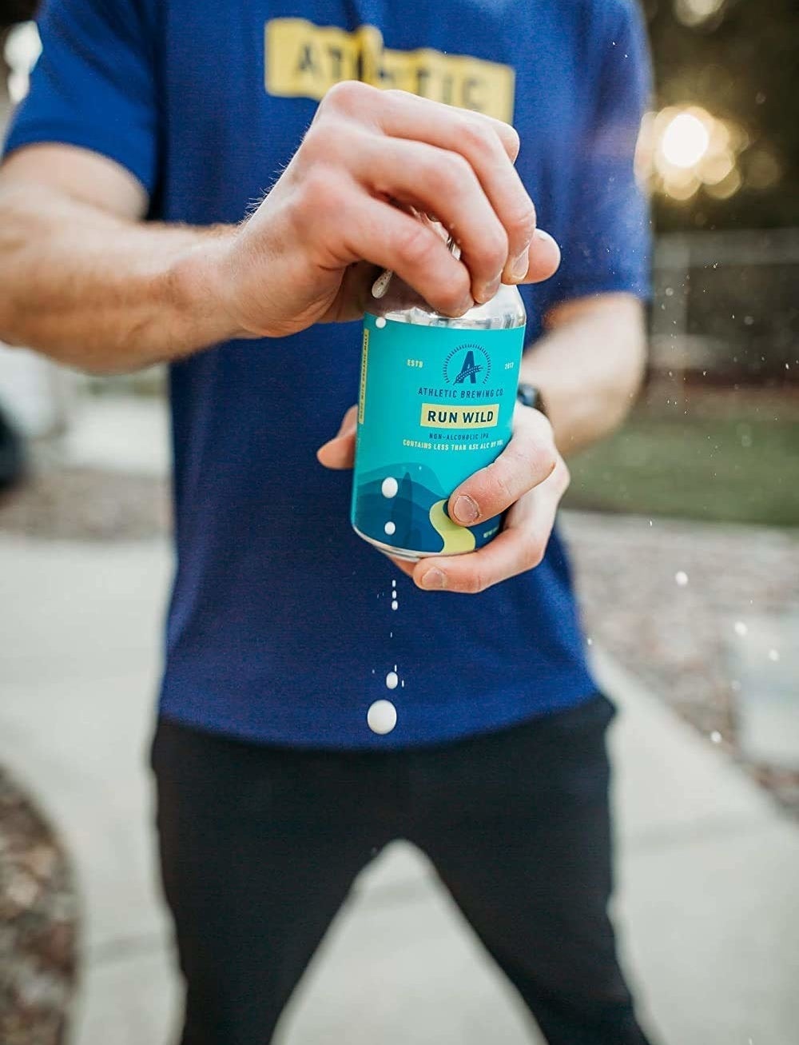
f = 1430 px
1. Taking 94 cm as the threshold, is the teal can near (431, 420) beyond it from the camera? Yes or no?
no
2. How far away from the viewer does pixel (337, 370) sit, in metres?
Around 0.699 m.
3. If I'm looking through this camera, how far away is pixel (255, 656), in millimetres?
Close to 726 mm.
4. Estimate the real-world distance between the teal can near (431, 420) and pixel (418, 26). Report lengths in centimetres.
I'd say 20.3 cm.
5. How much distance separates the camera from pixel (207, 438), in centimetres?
Depth: 72.2 cm.
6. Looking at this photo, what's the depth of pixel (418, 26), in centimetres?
The camera is 65.7 cm from pixel (418, 26).
